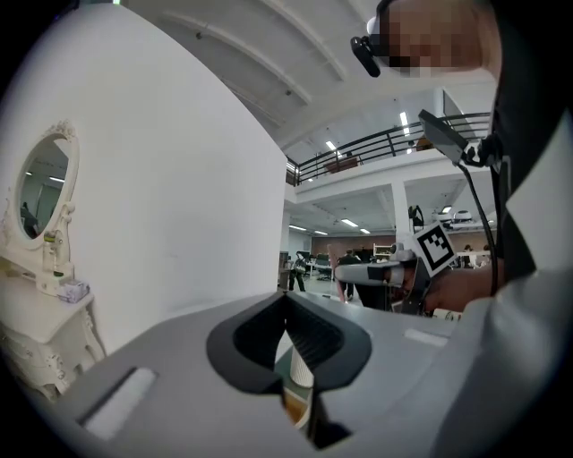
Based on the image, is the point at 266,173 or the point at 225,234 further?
the point at 266,173

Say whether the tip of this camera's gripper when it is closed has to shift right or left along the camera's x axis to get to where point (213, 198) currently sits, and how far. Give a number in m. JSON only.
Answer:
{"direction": "left", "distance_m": 0.455}

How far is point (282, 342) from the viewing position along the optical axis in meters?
0.435

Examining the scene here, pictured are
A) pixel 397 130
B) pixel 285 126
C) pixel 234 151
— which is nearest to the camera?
pixel 234 151

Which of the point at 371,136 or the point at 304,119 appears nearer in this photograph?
the point at 371,136

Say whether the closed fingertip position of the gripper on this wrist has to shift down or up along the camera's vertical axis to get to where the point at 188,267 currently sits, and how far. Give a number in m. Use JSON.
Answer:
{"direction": "down", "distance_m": 0.159}

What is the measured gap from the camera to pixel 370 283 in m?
0.169

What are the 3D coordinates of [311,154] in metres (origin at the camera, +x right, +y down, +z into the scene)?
(1.194, -3.492, 5.781)

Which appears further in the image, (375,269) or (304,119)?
(304,119)

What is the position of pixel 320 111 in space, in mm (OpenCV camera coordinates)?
(1111, -3697, 3379)

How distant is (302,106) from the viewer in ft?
12.434

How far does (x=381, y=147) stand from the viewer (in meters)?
2.349

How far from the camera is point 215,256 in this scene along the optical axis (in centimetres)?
76.4

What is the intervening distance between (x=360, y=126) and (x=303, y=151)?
2.625 meters

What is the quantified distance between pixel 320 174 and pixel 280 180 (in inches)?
106.30

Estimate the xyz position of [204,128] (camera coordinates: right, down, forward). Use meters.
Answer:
(-0.550, -0.688, 0.715)

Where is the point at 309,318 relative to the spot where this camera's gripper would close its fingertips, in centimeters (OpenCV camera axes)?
(0.7, 0.4, -3.3)

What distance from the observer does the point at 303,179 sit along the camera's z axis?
147.96 inches

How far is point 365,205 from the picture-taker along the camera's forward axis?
360.0 centimetres

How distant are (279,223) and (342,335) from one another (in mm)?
1116

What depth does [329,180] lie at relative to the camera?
287.1 cm

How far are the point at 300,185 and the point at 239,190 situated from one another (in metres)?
2.792

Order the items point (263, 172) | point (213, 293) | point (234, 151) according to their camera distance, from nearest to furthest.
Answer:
point (213, 293), point (234, 151), point (263, 172)

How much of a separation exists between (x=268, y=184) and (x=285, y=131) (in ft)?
15.251

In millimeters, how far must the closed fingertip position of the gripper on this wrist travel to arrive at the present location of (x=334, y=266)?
134

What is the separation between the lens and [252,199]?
0.973 meters

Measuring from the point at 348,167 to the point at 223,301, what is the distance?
3.384 meters
